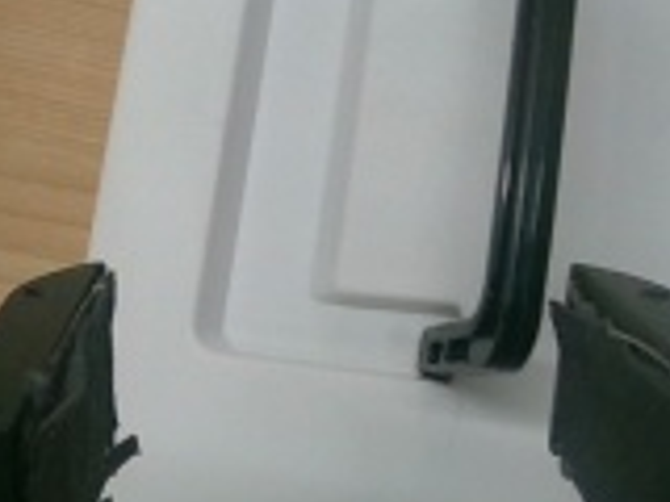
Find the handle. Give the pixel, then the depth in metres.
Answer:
(529,94), 0.153 metres

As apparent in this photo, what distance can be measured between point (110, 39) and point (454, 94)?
0.114 meters

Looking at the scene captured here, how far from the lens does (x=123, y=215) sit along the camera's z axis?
0.712 ft

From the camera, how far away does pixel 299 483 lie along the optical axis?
19.0 centimetres

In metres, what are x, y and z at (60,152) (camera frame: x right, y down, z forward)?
(-0.080, -0.029, 0.261)

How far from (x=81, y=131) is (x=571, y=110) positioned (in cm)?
14.0

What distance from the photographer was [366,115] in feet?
0.681

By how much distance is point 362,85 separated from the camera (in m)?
0.209

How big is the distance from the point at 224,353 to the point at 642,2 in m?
0.114

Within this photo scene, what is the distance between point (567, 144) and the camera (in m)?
0.189

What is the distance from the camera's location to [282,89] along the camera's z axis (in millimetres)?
217

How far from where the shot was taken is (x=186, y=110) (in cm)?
21.8

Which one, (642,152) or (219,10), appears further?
(219,10)

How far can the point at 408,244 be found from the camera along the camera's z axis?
19.6 cm

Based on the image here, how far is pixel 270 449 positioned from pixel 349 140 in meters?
0.071

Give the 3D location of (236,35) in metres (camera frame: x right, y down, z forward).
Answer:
(-0.024, -0.051, 0.218)

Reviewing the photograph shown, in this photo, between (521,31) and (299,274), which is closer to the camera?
(521,31)

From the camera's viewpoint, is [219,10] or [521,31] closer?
[521,31]
